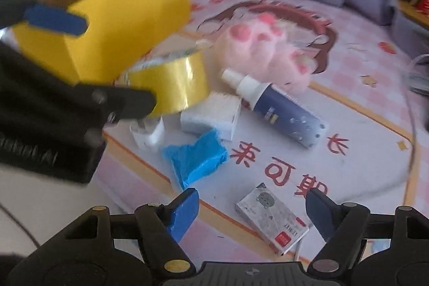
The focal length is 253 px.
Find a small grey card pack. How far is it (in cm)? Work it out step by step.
Position in the image: (273, 217)
Edges: (257, 232), (285, 204)
Size in the image = sqrt((285 - 257)**2 + (232 - 204)**2) = 40 px
Physical size ~ 3.1 cm
Distance = focal length * physical size / size in the image = 253 * 3.1 / 40 = 19.6 cm
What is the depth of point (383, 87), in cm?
32.6
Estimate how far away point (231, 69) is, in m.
0.247
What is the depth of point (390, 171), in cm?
24.2
